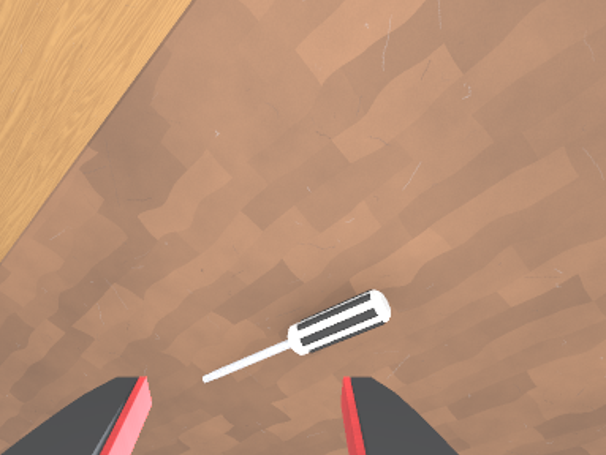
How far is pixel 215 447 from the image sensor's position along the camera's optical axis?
0.316 m

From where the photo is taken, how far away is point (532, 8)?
6.17 inches

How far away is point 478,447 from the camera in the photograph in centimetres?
28.3

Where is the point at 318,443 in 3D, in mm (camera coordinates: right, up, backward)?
(13, -187, -299)

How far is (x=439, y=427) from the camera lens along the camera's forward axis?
276 millimetres

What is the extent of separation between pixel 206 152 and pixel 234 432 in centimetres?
24.5

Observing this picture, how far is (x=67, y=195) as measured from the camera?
213 mm

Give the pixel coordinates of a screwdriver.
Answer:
[323,329]

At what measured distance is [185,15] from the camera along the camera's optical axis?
0.168 m

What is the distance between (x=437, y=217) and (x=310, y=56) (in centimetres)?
10.4

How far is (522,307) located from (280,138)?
17.6 cm

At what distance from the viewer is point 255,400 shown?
28.1 centimetres

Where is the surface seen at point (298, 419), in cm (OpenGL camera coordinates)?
(-0.5, -16.0, -28.7)

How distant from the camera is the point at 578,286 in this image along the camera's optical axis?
8.29 inches
